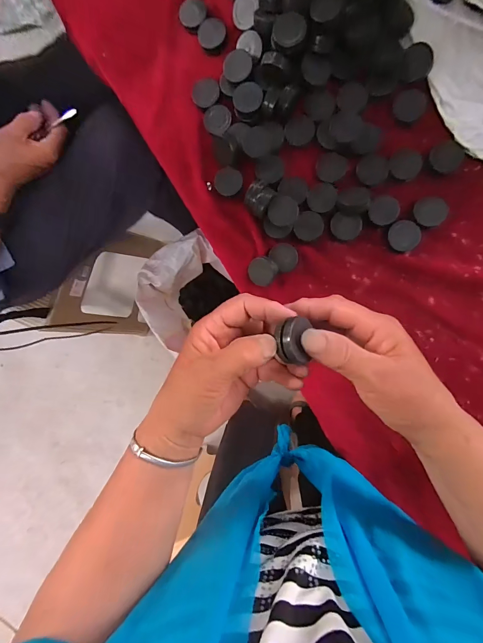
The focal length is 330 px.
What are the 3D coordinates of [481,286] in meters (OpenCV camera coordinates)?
(0.265, -0.038, 0.360)

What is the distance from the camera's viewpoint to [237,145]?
14.04 inches

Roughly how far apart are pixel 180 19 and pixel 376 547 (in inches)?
22.00

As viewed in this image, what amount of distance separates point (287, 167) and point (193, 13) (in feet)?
0.69

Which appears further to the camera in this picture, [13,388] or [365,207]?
[13,388]

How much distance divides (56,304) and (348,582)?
749 millimetres

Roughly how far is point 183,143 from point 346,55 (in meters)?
0.20

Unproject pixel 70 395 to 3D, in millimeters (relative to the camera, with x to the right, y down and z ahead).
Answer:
(-701, 303, 1338)

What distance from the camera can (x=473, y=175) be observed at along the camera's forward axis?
34.4cm

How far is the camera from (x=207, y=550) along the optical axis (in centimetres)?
26.1

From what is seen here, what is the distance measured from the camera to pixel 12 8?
111.6 centimetres

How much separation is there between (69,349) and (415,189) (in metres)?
1.27

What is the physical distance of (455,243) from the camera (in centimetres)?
35.6

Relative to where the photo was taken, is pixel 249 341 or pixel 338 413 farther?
pixel 338 413

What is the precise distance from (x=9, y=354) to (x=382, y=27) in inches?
58.02

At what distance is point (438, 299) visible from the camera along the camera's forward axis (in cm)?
36.5

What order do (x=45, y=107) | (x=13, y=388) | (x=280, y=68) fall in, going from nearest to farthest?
(x=280, y=68) → (x=45, y=107) → (x=13, y=388)

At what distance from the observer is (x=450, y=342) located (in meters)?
0.37

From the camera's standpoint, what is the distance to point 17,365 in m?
1.28

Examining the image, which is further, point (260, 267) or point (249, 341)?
point (260, 267)

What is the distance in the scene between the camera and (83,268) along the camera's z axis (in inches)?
29.93

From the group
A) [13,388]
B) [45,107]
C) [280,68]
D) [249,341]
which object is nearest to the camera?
[249,341]

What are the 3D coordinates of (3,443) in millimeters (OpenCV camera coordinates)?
(-990, 508, 1360)
